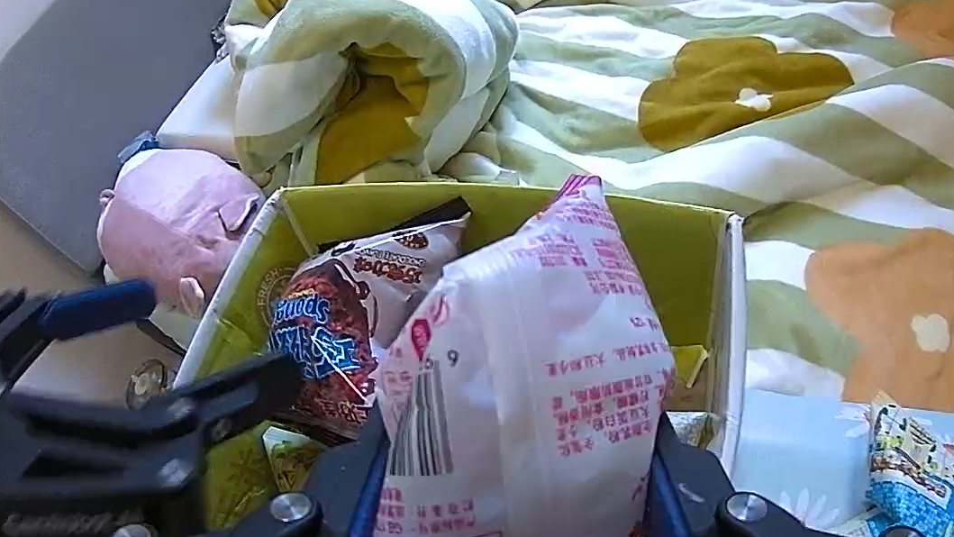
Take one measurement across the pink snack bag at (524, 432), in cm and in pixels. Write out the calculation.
Real size ≈ 4.9 cm
Edges: (382, 419), (652, 445)
Size in pixels = √((652 - 382)² + (445 - 419)²) = 271 px
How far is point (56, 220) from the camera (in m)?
0.729
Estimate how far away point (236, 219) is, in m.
0.681
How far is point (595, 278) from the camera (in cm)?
10.4
